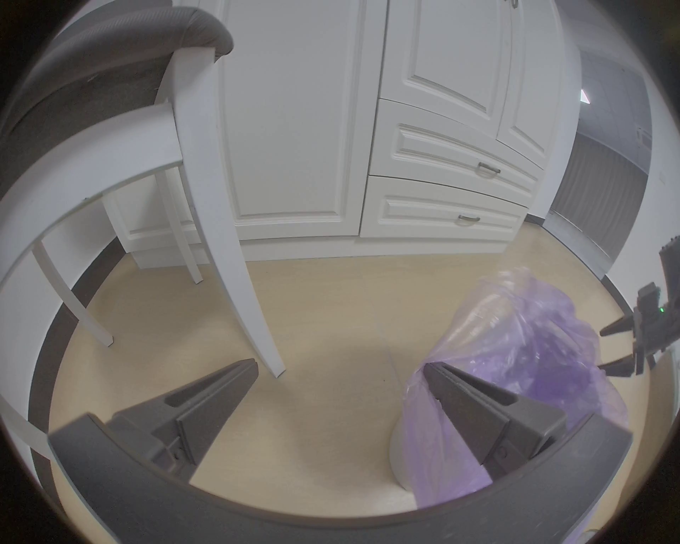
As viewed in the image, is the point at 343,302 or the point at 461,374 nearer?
the point at 461,374

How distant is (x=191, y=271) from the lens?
1.398 feet

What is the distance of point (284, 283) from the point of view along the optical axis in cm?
49.1

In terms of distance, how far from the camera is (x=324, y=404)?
27.6 cm

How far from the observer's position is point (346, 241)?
0.559 metres

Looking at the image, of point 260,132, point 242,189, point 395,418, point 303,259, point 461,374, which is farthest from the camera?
point 303,259

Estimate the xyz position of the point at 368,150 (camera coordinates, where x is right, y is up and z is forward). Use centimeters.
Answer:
(6.7, 28.5, 37.7)

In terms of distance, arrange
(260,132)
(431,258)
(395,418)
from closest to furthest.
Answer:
(395,418) → (260,132) → (431,258)

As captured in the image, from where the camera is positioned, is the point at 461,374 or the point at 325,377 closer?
the point at 461,374

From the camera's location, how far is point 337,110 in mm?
310

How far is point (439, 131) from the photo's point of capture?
13.94 inches

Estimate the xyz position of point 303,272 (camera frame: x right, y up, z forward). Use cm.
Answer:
(-10.3, -0.1, 53.0)

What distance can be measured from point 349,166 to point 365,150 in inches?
2.07

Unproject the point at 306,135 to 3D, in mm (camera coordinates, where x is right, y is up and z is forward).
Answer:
(-71, 297, 337)

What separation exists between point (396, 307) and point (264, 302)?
33.5cm

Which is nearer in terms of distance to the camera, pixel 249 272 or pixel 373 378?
pixel 373 378

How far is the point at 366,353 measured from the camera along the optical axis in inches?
14.04

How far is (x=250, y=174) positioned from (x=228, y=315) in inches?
13.26

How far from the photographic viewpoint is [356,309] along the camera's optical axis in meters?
0.445

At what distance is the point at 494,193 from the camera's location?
0.493m

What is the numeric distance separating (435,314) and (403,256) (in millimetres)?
248

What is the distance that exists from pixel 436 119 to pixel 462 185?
0.217 metres

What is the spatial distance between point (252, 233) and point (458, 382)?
52.5cm
